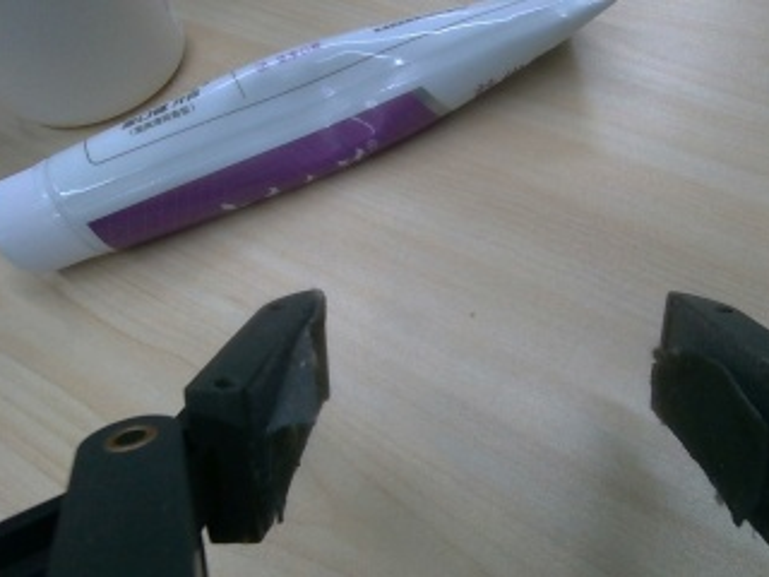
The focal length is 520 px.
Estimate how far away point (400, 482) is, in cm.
12.0
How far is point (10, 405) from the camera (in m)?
0.137
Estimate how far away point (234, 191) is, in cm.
15.1
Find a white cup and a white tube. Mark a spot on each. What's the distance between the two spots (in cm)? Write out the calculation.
White cup: pixel (75, 58), depth ~ 16.6 cm
White tube: pixel (294, 116), depth ~ 15.0 cm
Gap across the image ~ 7.9 cm
Depth gap = 16.6 - 15.0 = 1.6 cm
Distance = sqrt(gap across the image**2 + depth gap**2) = sqrt(7.9**2 + 1.6**2) = 8.1 cm
